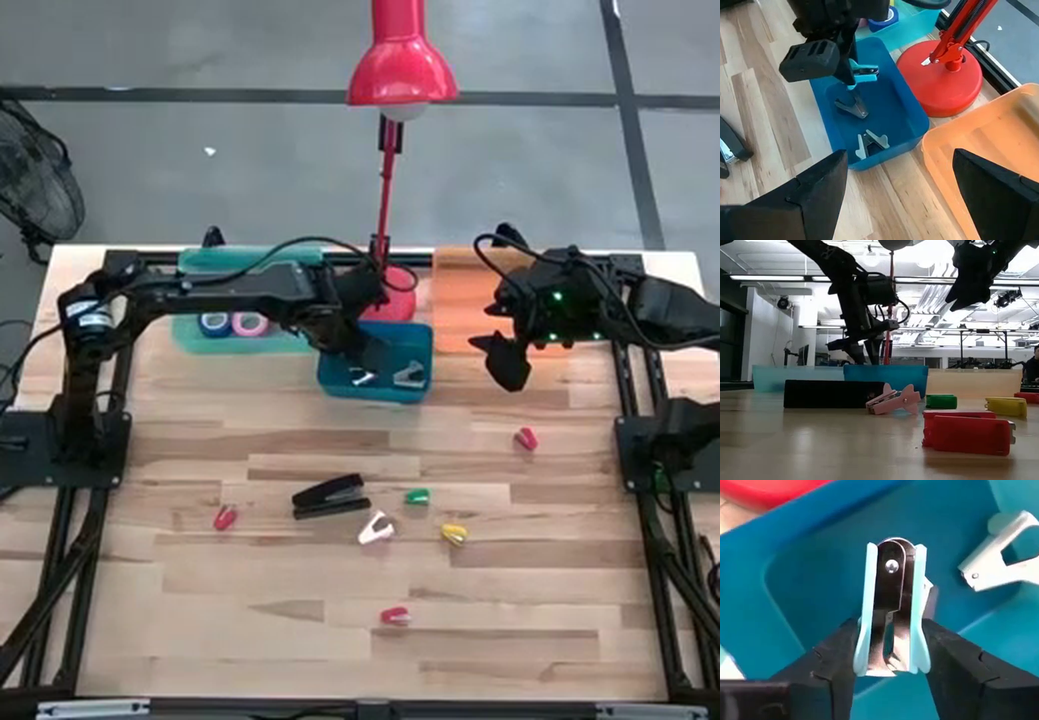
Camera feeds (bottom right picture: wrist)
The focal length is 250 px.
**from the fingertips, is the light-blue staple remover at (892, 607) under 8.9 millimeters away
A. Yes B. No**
B

